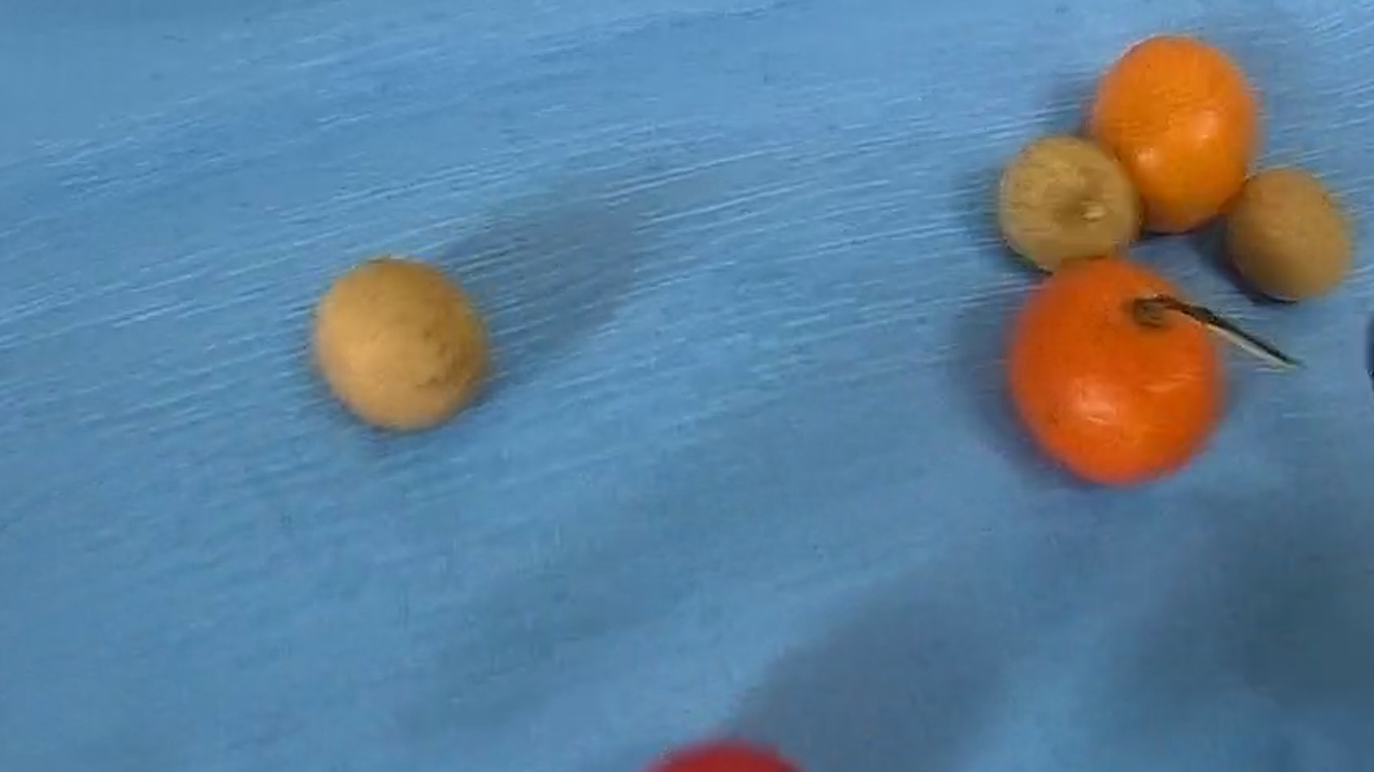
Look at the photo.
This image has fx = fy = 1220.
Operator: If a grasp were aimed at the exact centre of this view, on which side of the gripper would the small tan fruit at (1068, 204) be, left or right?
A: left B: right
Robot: B
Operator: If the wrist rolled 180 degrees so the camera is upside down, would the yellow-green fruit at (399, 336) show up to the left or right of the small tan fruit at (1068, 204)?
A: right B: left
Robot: A
